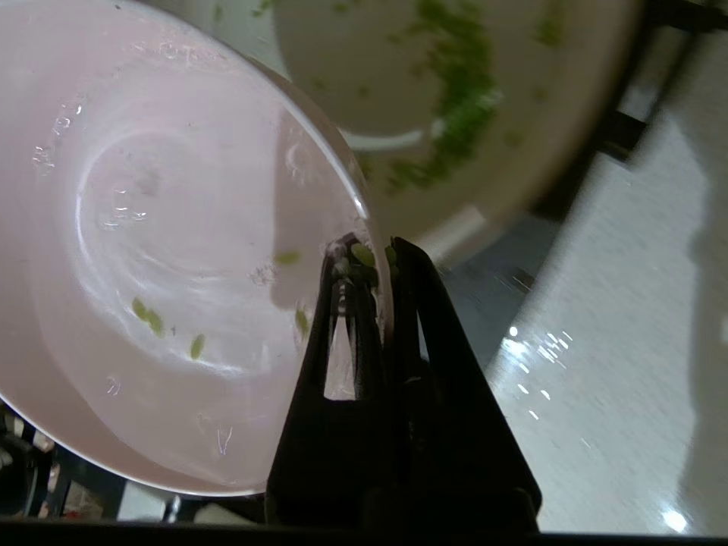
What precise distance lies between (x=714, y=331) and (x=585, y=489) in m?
0.146

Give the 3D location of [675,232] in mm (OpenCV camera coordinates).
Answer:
(191, -25, 315)

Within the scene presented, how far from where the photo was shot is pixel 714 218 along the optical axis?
306 mm

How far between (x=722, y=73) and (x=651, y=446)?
0.242 m

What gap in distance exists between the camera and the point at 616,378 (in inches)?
13.77

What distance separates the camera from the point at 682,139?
0.301 metres

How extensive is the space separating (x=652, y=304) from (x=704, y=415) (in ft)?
0.277

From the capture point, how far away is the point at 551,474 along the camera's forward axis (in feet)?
1.246

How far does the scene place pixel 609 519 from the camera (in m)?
0.377

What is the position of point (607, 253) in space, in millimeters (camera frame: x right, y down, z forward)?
(157, -13, 330)

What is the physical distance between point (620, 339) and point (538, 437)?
9.5cm

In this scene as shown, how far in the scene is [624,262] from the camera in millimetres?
329

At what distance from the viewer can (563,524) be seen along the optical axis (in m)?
0.379

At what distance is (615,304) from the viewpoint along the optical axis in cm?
33.7

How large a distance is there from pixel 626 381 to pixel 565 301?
0.228 ft

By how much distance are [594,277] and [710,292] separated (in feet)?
0.215

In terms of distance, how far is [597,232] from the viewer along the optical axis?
32.8 centimetres

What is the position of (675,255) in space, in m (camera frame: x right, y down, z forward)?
(0.193, -0.011, 0.318)
